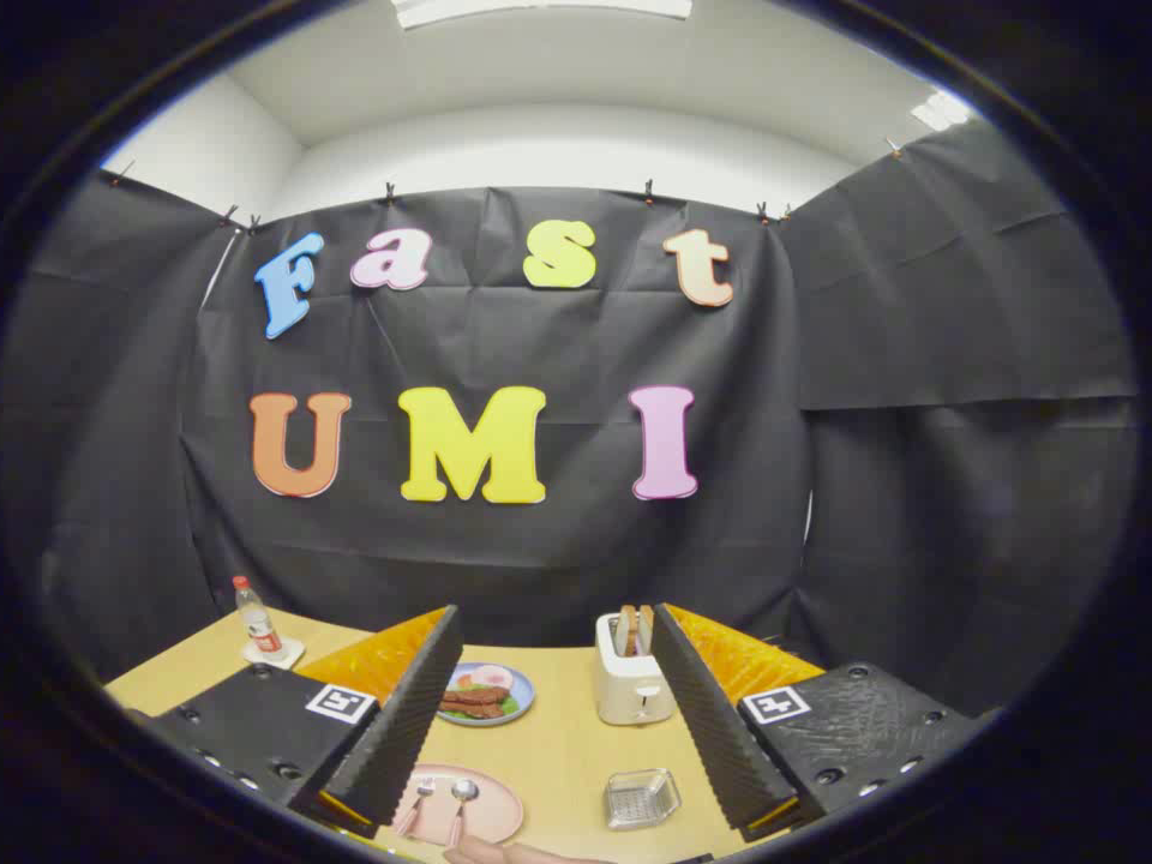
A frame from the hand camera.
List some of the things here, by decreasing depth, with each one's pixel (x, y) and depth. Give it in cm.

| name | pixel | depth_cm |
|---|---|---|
| colorful foam letter | [694, 251] | 94.9 |
| black curtain | [587, 299] | 92.2 |
| colorful foam letter | [561, 257] | 91.9 |
| colorful foam letter | [665, 474] | 90.6 |
| colorful foam letter | [503, 437] | 88.4 |
| colorful foam letter | [397, 261] | 87.5 |
| colorful foam letter | [289, 275] | 83.7 |
| colorful foam letter | [271, 412] | 81.5 |
| white toaster | [631, 690] | 43.9 |

